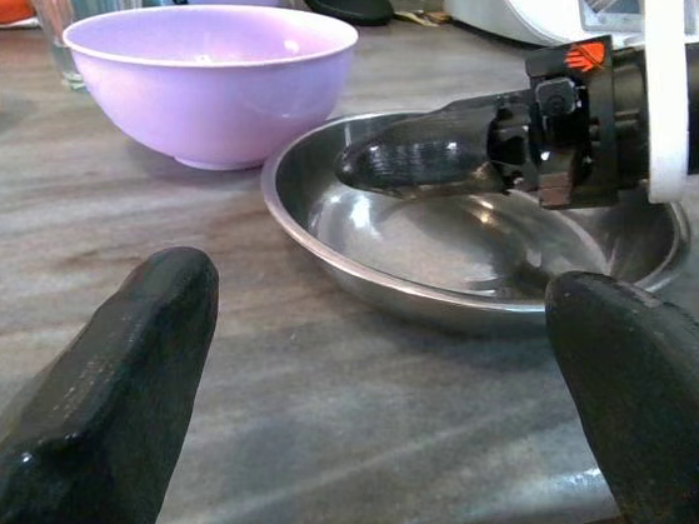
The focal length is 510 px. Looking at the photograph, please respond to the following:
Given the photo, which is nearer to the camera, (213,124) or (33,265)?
(33,265)

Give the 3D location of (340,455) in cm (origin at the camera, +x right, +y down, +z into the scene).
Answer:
(-0.2, 5.1, 13.5)

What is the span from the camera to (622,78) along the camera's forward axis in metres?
0.153

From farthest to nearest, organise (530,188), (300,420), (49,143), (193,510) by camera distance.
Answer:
(49,143), (530,188), (300,420), (193,510)

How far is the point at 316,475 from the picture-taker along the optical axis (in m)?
0.130

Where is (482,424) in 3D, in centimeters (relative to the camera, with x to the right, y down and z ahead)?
(3.8, 4.6, 14.5)

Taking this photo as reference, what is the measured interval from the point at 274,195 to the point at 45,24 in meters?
0.279

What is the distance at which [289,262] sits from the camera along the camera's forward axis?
0.201 m

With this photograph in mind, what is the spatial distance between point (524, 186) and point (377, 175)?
0.170ft

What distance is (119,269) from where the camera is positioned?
195 mm

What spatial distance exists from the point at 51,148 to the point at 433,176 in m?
0.225

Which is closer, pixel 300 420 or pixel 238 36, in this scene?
pixel 300 420

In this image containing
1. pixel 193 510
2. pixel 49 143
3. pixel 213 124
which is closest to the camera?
pixel 193 510

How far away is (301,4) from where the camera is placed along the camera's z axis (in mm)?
611

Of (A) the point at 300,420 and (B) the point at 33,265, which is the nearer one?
(A) the point at 300,420

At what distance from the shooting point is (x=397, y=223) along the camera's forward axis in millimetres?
224

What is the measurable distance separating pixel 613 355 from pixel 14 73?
0.466 m

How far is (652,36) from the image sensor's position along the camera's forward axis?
14.2 cm

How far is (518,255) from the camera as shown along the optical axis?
0.209 meters

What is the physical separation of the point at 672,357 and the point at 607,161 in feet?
0.358

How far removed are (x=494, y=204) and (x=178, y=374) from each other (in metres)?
0.187

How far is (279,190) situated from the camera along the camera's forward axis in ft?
0.635

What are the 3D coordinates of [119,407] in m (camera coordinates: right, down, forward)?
(-0.028, 0.017, 0.061)
